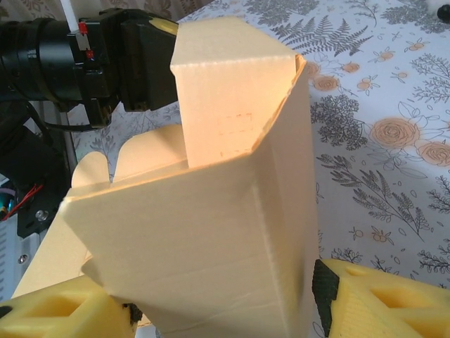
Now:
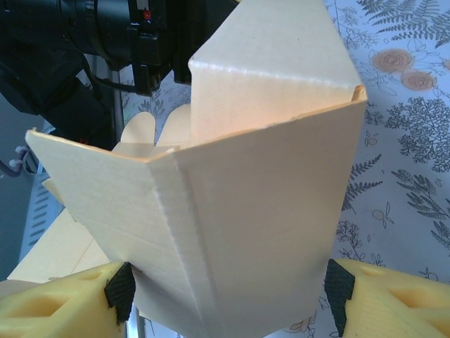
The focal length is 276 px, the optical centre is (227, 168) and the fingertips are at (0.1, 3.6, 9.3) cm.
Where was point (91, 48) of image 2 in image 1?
[38, 94]
